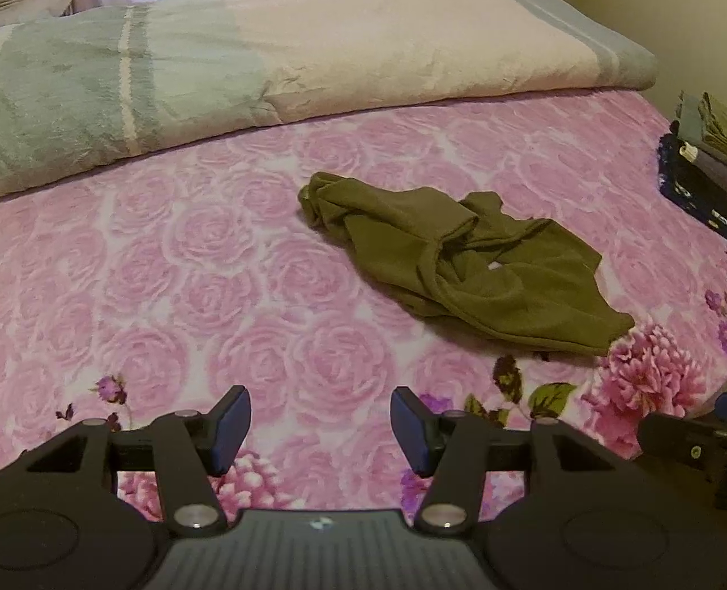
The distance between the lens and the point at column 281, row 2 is eighty-seven centimetres.
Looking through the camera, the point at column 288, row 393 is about forty-seven centimetres away.
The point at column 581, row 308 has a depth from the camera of fifty-five centimetres.
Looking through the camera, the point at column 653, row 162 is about eighty-one centimetres away.
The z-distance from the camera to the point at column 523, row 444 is nine centimetres.
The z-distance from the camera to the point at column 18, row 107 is fifty-four centimetres.
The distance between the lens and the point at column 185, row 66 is sixty-eight centimetres.
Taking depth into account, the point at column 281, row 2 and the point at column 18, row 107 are sixty-eight centimetres apart.
